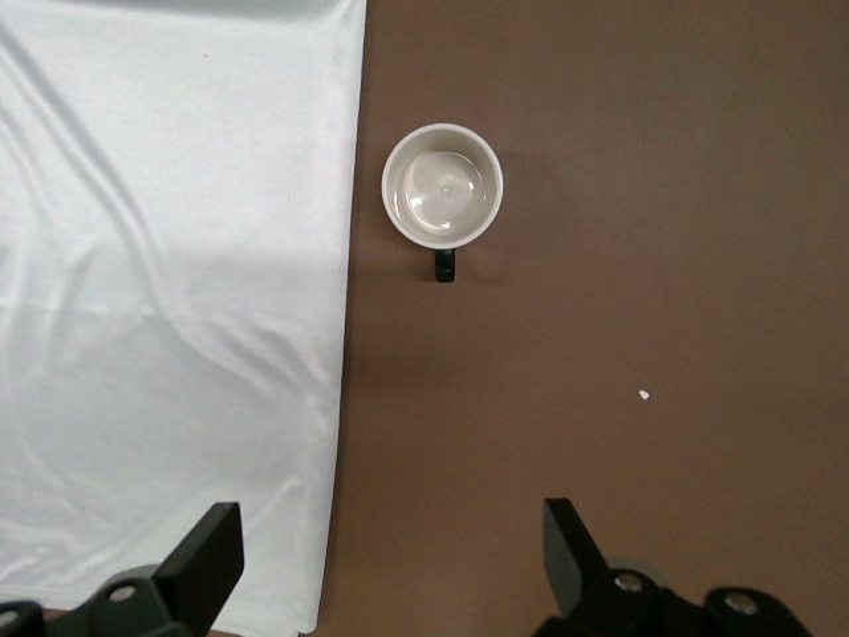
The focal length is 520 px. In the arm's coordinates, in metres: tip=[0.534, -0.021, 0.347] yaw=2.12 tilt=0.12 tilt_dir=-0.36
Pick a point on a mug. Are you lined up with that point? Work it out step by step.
Mug: pixel (441, 186)
Where the gripper would land: (446, 314)
Error right in the picture ≈ -0.005 m
Error up in the picture ≈ 0.122 m
Picture right, in the arm's axes = (cos(yaw), sin(yaw)) = (cos(2.12), sin(2.12)) = (-0.522, 0.853)
Picture up, in the arm's axes = (-sin(yaw), cos(yaw)) = (-0.853, -0.522)
Move = error right * picture right + error up * picture up = -0.005 * (-0.522, 0.853) + 0.122 * (-0.853, -0.522) = (-0.101, -0.068) m
Target = tip + move = (0.534, -0.021) + (-0.101, -0.068) = (0.433, -0.089) m
Distance to move = sqrt((-0.101)^2 + (-0.068)^2) = 0.122 m
Lined up (within 0.02 m)? 0.122 >= 0.02, so no
